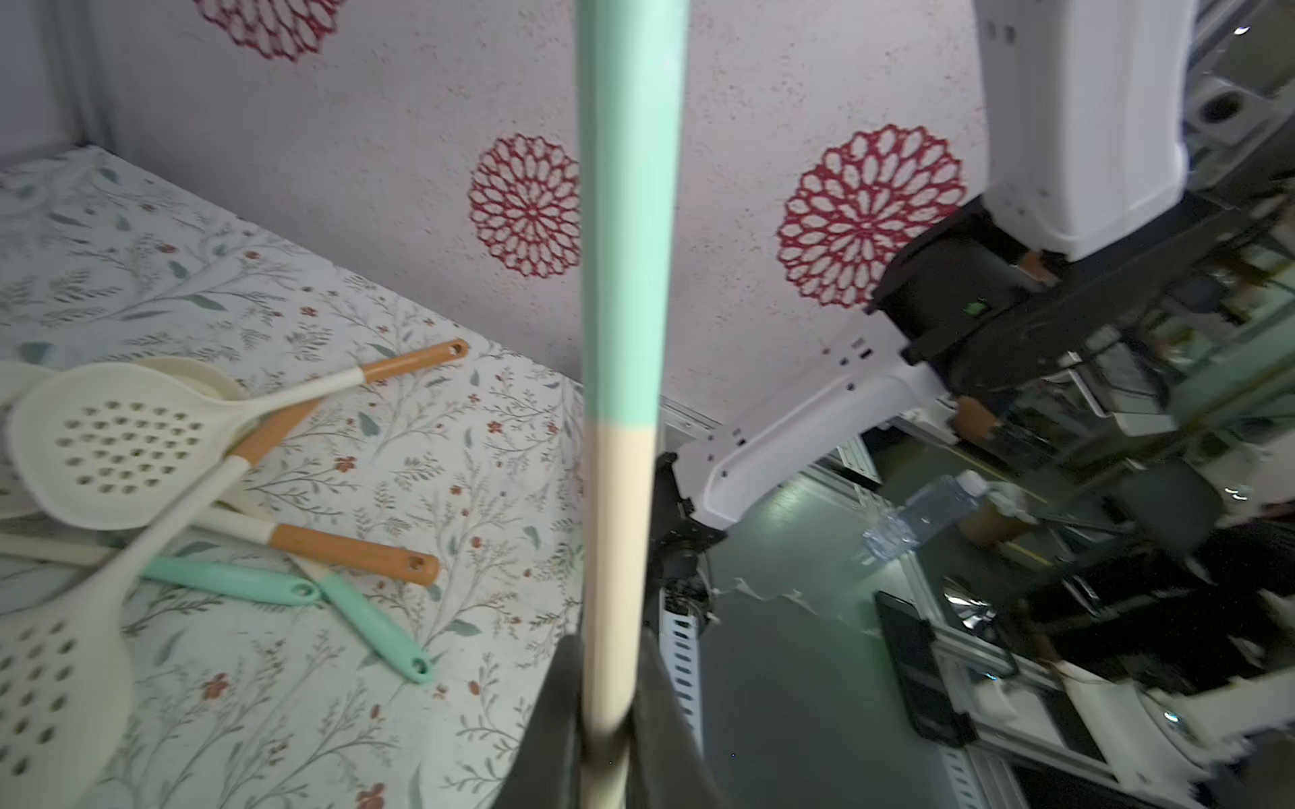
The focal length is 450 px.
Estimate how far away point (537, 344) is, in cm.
70.9
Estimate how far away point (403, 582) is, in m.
0.387
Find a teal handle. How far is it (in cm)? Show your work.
Position in the image: (380, 630)
Opposite edges: (325, 576), (429, 680)
Span in pixels = √((429 - 325)² + (680 - 576)²) = 147 px
Physical span ≈ 11.3 cm
Depth = focal length × physical span / span in pixels = 450 × 11.3 / 147 = 34.6 cm
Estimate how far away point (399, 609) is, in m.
0.373
